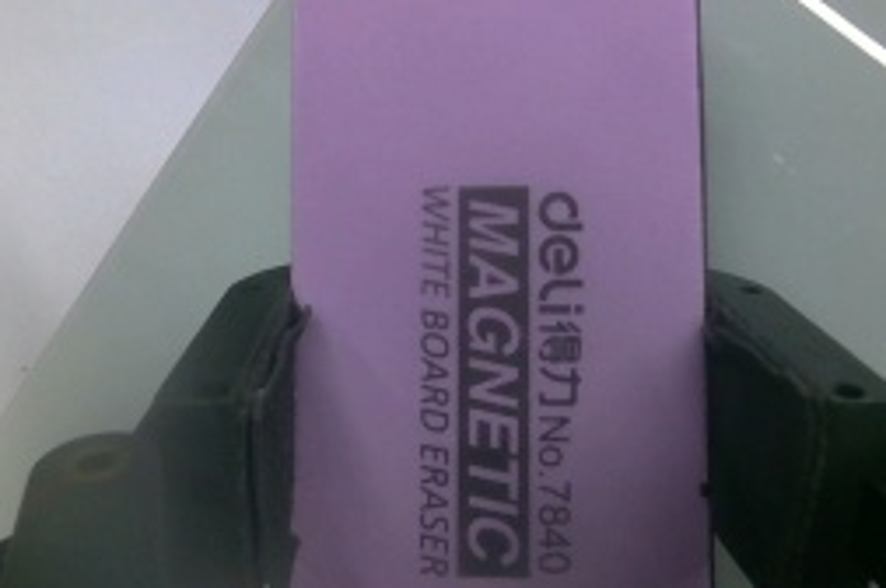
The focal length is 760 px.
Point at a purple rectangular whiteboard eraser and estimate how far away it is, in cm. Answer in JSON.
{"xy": [502, 572], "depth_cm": 8.7}
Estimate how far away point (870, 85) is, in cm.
11.7
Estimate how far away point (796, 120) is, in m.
0.122
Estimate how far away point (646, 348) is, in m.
0.087
